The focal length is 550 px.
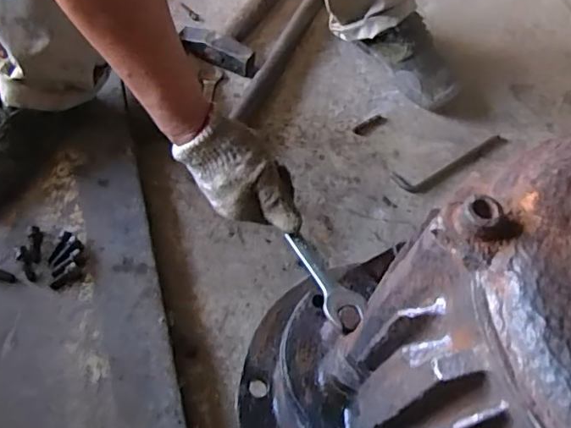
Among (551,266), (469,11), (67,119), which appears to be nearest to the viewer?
(551,266)

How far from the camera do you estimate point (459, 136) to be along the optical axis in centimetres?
88.5

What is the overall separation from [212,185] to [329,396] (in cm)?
19.4

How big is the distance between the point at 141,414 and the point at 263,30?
2.143 feet

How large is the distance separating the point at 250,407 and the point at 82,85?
0.46m

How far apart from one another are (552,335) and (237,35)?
78.6 cm

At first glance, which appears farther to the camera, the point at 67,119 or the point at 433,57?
the point at 433,57

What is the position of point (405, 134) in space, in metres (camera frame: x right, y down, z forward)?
(0.185, -0.126, 0.875)

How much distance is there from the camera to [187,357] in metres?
0.67

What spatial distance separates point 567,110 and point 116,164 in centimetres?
72.8

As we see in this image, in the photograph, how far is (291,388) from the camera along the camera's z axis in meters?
0.45

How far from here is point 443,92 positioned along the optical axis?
87.6cm

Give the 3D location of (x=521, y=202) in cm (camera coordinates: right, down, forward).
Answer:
(9.9, -0.6, 24.4)

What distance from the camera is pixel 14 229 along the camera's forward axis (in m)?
0.69

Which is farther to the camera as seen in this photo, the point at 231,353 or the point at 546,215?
the point at 231,353

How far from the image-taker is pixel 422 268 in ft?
0.88

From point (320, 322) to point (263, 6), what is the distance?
0.67m

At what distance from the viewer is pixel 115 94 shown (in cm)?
81.1

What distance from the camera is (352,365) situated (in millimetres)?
395

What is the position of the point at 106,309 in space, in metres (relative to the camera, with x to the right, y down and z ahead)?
(-0.214, 0.113, 0.650)

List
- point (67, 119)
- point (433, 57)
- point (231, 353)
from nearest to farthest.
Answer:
point (231, 353) → point (67, 119) → point (433, 57)

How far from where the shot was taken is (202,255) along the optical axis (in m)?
0.73

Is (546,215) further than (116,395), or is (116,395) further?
(116,395)
